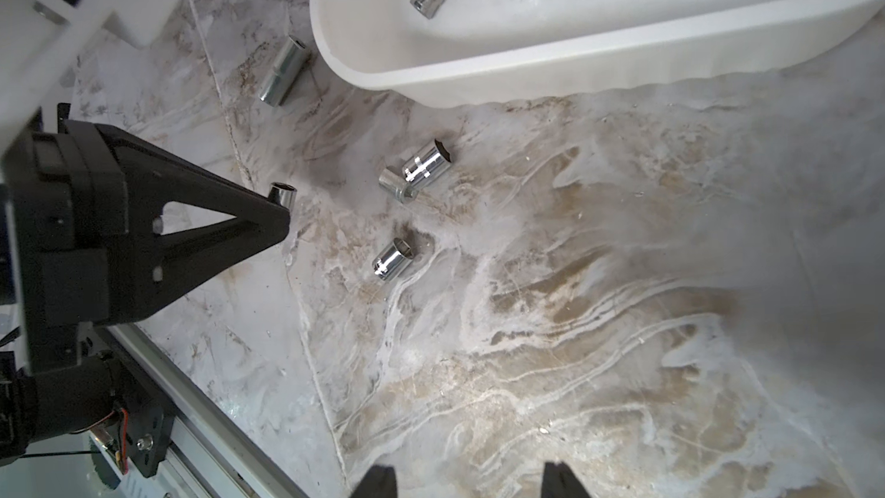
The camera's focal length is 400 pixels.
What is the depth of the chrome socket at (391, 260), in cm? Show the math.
True size ~ 2.5 cm
Edges: (377, 276), (408, 244)
Size in the image = sqrt((408 - 377)**2 + (276 - 244)**2) = 45 px
Distance from the camera = focal length * true size / size in the image = 400 * 2.5 / 45 = 22.2 cm
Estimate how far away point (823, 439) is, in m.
0.152
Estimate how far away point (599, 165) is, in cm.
19.3
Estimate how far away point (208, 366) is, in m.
0.335
